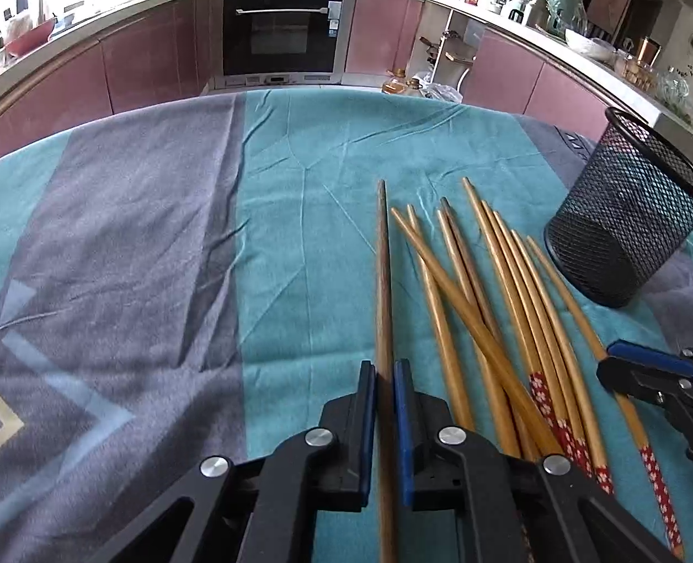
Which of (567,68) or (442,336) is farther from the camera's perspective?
(567,68)

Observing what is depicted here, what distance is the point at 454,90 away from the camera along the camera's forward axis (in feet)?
4.214

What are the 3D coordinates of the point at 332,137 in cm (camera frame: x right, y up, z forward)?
(-1.1, 9.6, 21.3)

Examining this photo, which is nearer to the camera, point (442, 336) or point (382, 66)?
point (442, 336)

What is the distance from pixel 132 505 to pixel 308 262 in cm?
12.0

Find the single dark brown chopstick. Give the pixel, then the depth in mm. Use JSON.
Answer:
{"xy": [384, 270], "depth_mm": 146}

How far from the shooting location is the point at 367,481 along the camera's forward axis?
6.5cm

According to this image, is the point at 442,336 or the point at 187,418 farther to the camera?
the point at 442,336

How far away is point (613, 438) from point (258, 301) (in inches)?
6.61

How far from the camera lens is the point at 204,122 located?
20.6cm

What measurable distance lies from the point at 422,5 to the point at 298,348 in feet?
6.698

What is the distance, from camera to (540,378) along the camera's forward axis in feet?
0.383

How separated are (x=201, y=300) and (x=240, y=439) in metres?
0.058

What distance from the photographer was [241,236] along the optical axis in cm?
15.2

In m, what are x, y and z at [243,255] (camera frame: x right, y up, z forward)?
(-0.045, 0.012, 0.145)

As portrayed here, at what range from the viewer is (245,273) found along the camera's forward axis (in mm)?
139

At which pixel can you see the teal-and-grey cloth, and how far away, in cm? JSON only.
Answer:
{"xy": [121, 259], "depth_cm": 13.7}

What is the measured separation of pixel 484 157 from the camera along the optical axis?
0.733 feet

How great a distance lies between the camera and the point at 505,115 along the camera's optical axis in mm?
264
